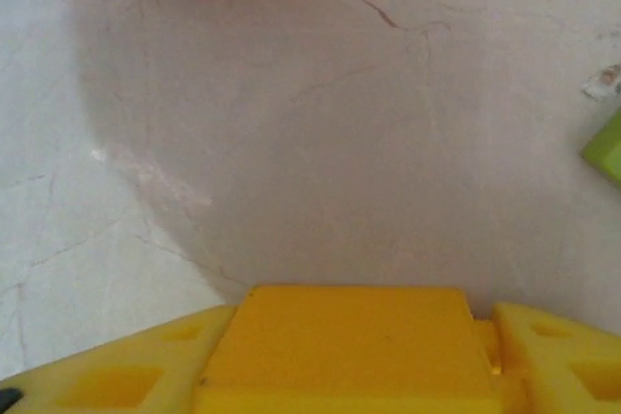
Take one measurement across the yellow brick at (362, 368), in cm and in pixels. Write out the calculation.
Real size ≈ 3.8 cm
Opposite edges: (205, 368), (492, 368)
Size in pixels = 492 − 205 = 287 px
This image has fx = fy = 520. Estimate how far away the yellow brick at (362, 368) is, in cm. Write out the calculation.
Distance from the camera = focal length × real size ÷ size in pixels = 520 × 3.8 ÷ 287 = 6.9 cm
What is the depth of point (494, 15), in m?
0.087
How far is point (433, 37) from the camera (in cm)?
8.8
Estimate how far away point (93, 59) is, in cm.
9.2
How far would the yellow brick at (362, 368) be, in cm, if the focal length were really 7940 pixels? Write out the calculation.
Distance from the camera = focal length × real size ÷ size in pixels = 7940 × 3.8 ÷ 287 = 105.1 cm
